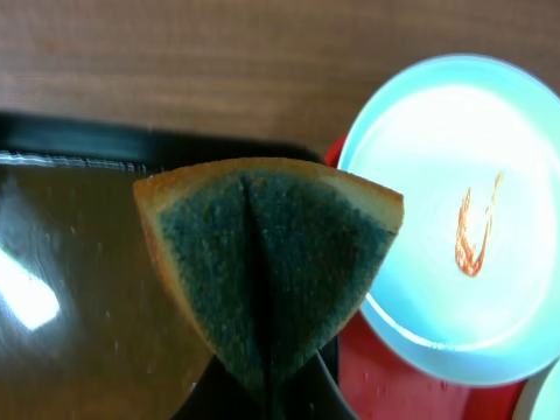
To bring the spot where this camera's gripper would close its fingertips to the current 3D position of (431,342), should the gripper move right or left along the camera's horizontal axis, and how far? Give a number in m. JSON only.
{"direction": "right", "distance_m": 0.088}

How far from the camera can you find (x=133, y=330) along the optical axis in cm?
18.4

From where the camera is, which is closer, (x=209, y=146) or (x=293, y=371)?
(x=293, y=371)

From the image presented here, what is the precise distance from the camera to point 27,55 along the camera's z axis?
0.661ft

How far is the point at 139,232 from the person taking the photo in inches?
7.64

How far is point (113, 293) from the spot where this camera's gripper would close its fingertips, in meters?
0.12

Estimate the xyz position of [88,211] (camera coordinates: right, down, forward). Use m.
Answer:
(-0.098, 0.001, 0.189)

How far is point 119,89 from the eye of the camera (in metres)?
0.21

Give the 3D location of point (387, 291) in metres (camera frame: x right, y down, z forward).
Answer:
(0.061, 0.046, 0.215)

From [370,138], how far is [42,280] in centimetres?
18.8

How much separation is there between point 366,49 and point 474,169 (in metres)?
0.11

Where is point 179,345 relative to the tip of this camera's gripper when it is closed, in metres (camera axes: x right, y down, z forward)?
(-0.047, 0.034, 0.093)

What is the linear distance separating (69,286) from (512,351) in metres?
0.25

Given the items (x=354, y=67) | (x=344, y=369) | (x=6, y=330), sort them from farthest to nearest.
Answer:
(x=354, y=67), (x=344, y=369), (x=6, y=330)

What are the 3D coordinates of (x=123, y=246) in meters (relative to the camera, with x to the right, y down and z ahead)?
(-0.080, 0.019, 0.191)

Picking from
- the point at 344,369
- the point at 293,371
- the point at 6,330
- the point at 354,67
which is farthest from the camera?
the point at 354,67

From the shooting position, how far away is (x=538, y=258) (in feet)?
0.80

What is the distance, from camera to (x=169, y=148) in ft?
0.60

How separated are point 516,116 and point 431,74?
0.231ft

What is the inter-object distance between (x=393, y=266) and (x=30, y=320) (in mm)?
189

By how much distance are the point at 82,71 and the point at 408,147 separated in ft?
0.63

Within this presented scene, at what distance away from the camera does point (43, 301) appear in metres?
0.18

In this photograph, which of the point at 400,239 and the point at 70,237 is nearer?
the point at 70,237

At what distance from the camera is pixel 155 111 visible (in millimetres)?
213

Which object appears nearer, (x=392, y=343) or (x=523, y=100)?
(x=392, y=343)

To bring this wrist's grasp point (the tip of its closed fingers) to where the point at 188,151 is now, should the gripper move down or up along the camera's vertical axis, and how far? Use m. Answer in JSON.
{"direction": "up", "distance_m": 0.062}

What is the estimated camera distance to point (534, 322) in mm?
236
